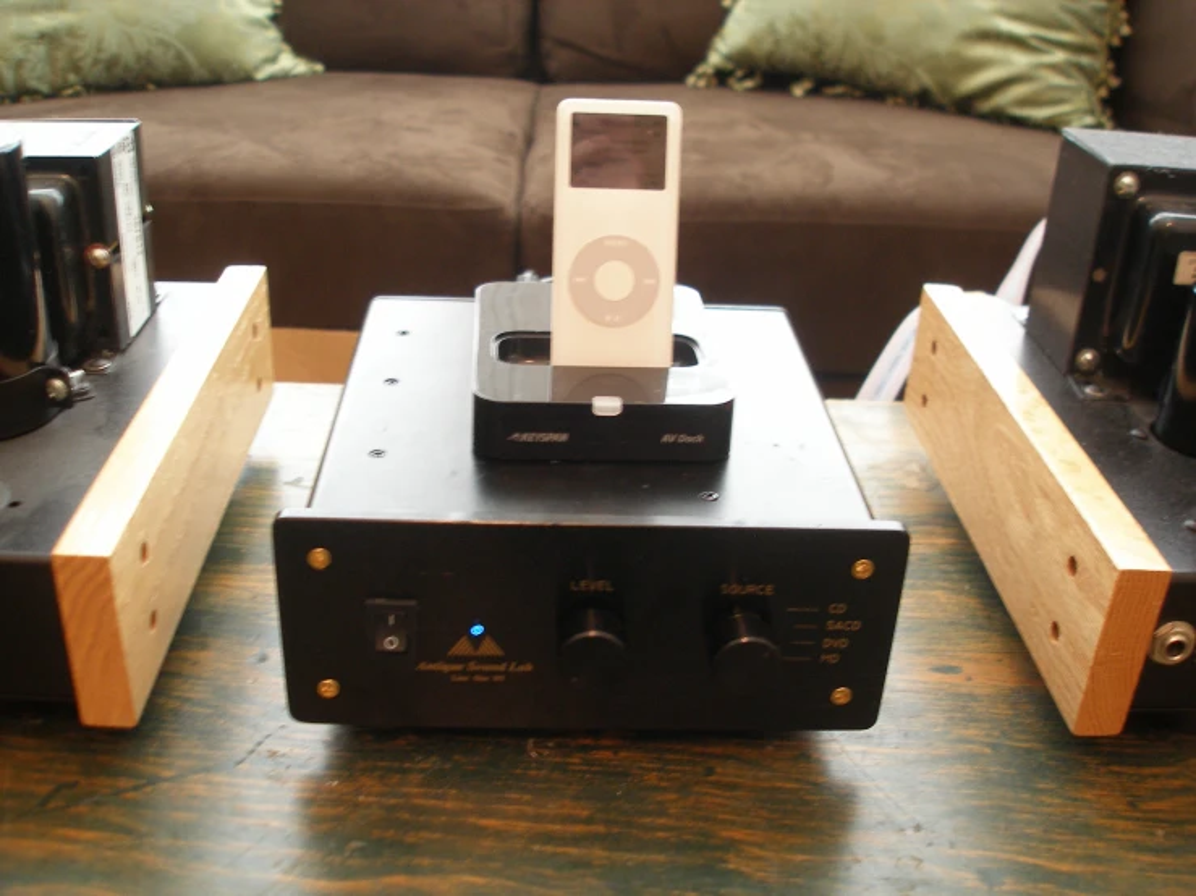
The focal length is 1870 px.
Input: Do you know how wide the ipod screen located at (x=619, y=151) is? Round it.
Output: around 3 cm
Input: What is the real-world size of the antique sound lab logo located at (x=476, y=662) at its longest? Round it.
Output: around 3 cm
